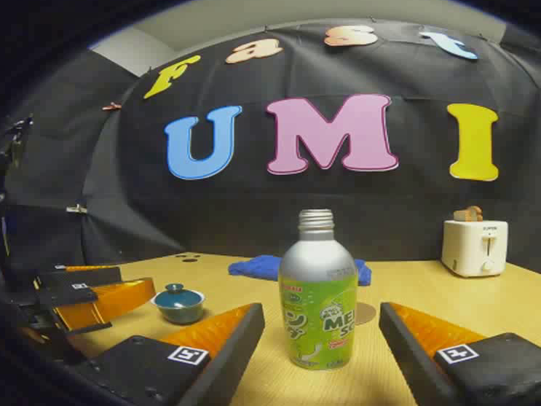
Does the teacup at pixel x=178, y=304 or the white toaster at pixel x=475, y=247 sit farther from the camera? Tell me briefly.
That's the white toaster.
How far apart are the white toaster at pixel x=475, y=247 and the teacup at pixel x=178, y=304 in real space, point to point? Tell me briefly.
They're about 57.8 centimeters apart.
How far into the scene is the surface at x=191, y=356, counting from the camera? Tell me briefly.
7.3 centimeters, roughly.
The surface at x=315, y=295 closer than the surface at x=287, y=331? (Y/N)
Y
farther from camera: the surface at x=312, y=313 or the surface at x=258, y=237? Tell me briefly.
Looks like the surface at x=258, y=237.
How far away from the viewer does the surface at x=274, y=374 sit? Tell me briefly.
Roughly 17.5 centimeters from the viewpoint.
